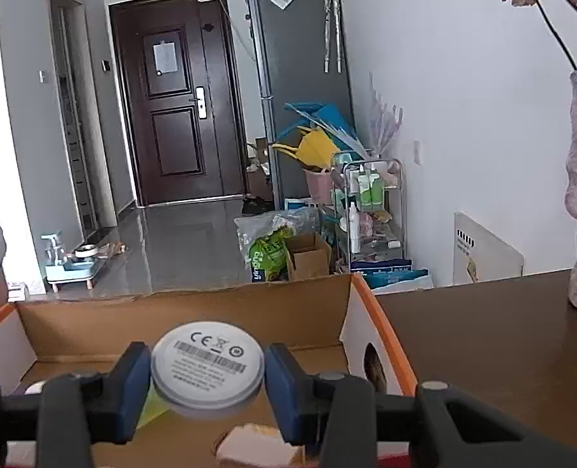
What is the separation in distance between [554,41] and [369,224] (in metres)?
1.255

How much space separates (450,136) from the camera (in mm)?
1405

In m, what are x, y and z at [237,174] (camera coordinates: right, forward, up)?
(-0.496, 4.671, 0.590)

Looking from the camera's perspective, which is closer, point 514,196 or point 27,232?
point 514,196

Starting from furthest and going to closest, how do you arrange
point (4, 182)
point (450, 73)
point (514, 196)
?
point (4, 182) > point (450, 73) > point (514, 196)

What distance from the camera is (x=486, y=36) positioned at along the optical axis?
3.410 feet

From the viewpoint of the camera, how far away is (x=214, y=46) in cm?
432.4

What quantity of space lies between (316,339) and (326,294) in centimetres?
4.4

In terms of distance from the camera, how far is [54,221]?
287.4cm

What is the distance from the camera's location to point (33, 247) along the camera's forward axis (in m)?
2.514

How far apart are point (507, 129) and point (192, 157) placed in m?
3.891

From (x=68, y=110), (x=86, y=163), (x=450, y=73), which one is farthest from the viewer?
(x=86, y=163)

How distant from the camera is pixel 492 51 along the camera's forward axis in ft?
3.369

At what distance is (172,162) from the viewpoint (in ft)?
15.084

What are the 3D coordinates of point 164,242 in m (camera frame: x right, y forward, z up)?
(-0.927, 3.482, -0.064)

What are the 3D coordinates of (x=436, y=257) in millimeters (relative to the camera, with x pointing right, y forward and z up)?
(525, 1620, -79)

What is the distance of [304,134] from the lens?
8.768ft

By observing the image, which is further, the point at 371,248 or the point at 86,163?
the point at 86,163

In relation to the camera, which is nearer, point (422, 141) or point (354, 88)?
point (422, 141)

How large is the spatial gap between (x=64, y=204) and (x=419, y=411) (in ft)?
11.069

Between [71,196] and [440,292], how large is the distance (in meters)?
3.221

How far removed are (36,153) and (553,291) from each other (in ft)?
9.545

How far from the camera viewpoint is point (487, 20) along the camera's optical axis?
3.307 feet
